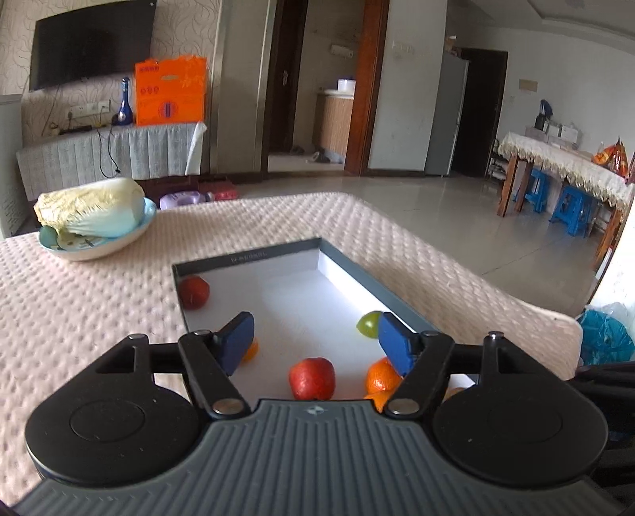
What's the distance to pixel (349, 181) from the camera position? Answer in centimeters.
255.3
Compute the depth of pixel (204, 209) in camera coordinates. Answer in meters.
0.491
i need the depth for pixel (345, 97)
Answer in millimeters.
2855
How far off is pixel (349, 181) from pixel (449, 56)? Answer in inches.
74.4
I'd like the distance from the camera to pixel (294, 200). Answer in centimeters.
57.0
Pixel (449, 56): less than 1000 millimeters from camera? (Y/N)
N
